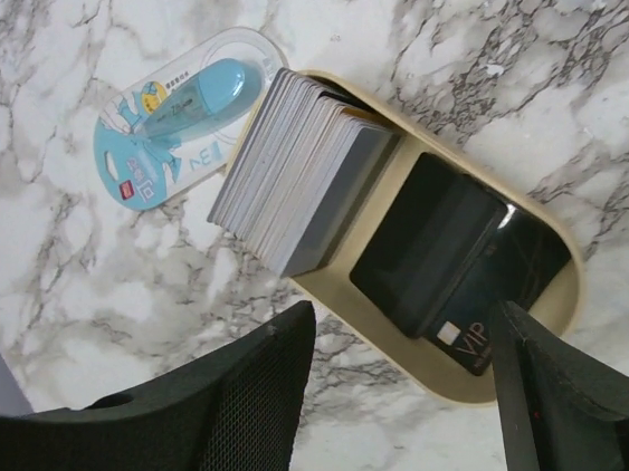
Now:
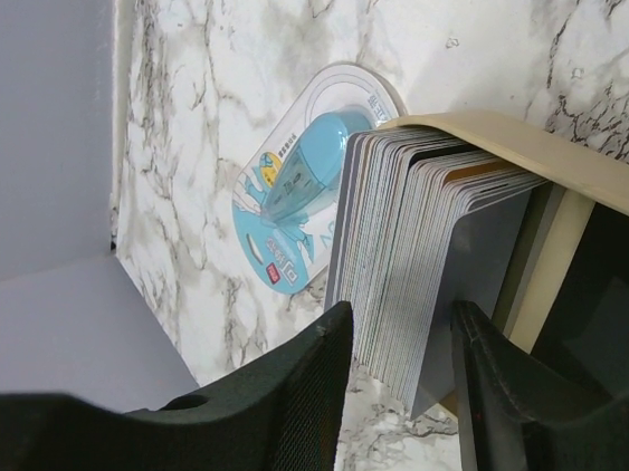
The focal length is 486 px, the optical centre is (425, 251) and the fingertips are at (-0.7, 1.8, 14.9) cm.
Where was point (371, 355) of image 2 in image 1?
[249, 234]
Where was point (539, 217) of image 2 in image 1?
[385, 160]
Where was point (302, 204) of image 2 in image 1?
[180, 128]
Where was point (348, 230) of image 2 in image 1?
[254, 141]
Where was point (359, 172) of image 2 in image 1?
[278, 95]
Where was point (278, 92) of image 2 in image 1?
[180, 35]
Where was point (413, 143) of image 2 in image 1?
[321, 85]
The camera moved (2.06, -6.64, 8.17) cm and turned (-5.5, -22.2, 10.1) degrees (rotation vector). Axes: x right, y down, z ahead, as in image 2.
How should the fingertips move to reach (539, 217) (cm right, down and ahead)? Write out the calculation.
Match in image 1: (385, 160)
Lens distortion: small
Corrected for the turn = (385, 160) rotated by (5.5, 22.2, -10.1) degrees = (557, 97)
Parallax in y = 97 - 217 = -120 px
Pixels from centre = 97 - 251 = -154 px
Depth = (focal length · move down - pixels from centre · move ahead) / parallax = (486 · (-6.64) - (-154) · 8.17) / (-120) = (-3227.04 - (-1258.18)) / (-120) = -1968.86 / (-120) = 16.4 cm
Right of the camera = (x - centre x) · depth / focal length = (539 - 425) · 16.4 / 486 = 3.8 cm
Down from the camera = (y - centre y) · depth / focal length = (217 - 251) · 16.4 / 486 = -1.1 cm
Offset = (right, down, depth) - fingertips = (3.8, -1.1, 16.4) - (-0.7, 1.8, 14.9) = (4.5, -2.9, 1.5) cm
Would the fingertips close on that exact spot? no
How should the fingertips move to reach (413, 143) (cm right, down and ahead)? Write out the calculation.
Match in image 1: (321, 85)
Lens distortion: small
Corrected for the turn = (321, 85) rotated by (5.5, 22.2, -10.1) degrees = (478, 39)
Parallax in y = 39 - 143 = -104 px
Pixels from centre = 39 - 251 = -212 px
Depth = (focal length · move down - pixels from centre · move ahead) / parallax = (486 · (-6.64) - (-212) · 8.17) / (-104) = (-3227.04 - (-1732.04)) / (-104) = -1495 / (-104) = 14.4 cm
Right of the camera = (x - centre x) · depth / focal length = (413 - 425) · 14.4 / 486 = -0.4 cm
Down from the camera = (y - centre y) · depth / focal length = (143 - 251) · 14.4 / 486 = -3.2 cm
Offset = (right, down, depth) - fingertips = (-0.4, -3.2, 14.4) - (-0.7, 1.8, 14.9) = (0.3, -5.0, -0.5) cm
Would the fingertips close on that exact spot? no
